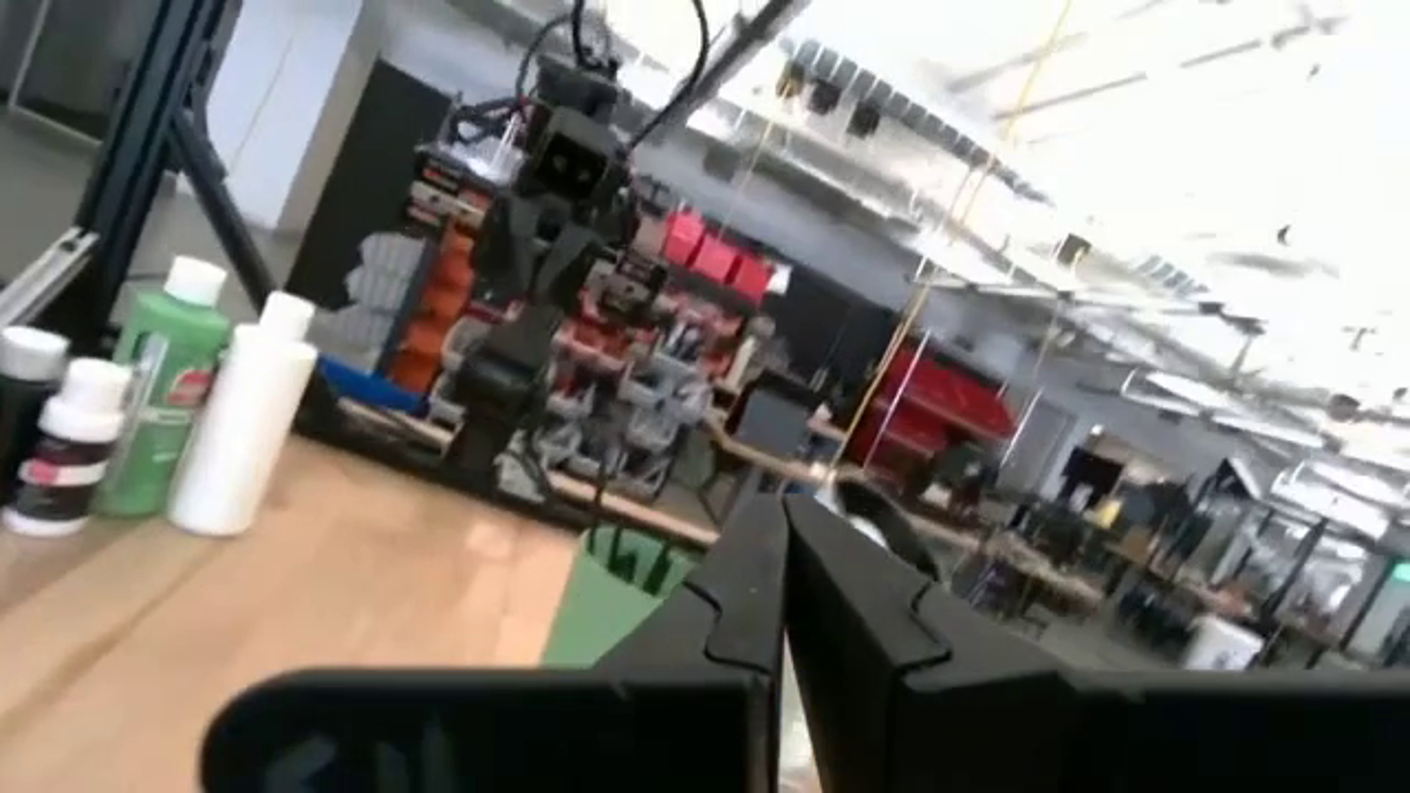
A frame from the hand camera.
Operator: Moving the white cap at pixel (199,276) which way, right or left, would make it less off-centre in the picture?
Robot: Right
Operator: Which vertical edge of the picture, right or left, is nearest to the white cap at pixel (199,276)?
Robot: Left
Operator: With x increasing rightward, is the step dx from the green bottle at pixel (172,340) to the image centre positive?
Robot: Yes
